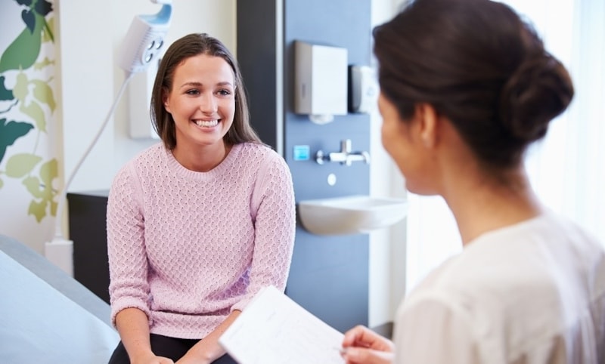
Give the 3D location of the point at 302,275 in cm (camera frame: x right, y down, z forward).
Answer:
(0, 40, 270)

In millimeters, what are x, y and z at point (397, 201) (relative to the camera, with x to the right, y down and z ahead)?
(423, 86, 2832)

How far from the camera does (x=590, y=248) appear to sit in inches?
28.0

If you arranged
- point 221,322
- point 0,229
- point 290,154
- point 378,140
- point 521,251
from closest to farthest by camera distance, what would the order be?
point 521,251 → point 221,322 → point 0,229 → point 290,154 → point 378,140

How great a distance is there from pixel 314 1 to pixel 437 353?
2.29 meters

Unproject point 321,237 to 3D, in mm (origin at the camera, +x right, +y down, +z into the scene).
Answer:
(84, 242, 2770)

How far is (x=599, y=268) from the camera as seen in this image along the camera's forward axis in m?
0.71

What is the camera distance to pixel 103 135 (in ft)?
7.63

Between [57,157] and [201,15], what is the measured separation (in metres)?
0.85

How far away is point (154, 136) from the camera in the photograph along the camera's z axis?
240cm

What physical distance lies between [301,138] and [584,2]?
1.23m

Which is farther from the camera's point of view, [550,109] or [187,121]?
[187,121]

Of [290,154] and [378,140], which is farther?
[378,140]

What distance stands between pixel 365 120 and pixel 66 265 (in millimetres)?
1487

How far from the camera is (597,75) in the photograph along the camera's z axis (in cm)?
244

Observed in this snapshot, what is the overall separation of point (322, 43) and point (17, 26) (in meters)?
1.21

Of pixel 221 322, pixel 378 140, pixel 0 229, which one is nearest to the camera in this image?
pixel 221 322

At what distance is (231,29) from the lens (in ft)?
9.12

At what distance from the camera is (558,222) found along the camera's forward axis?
69cm

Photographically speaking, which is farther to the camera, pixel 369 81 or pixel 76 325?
pixel 369 81

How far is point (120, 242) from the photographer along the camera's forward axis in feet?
4.70

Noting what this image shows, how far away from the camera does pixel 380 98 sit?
0.75m

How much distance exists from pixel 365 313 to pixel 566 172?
1.15 metres
